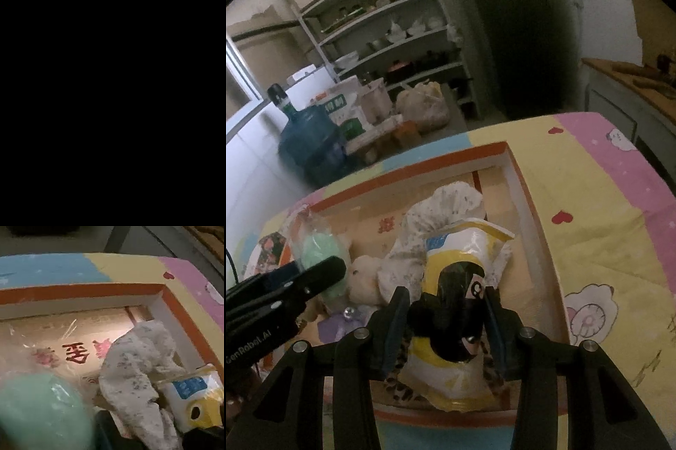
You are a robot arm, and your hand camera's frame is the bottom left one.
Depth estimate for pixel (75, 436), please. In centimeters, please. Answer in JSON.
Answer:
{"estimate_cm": 10}
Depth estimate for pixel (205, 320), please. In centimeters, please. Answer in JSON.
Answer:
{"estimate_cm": 33}
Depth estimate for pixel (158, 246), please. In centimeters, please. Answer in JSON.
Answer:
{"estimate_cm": 97}
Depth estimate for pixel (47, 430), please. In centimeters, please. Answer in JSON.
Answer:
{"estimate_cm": 10}
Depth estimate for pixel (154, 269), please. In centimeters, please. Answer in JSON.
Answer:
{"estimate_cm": 36}
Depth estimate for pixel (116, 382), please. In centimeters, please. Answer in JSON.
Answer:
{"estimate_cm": 17}
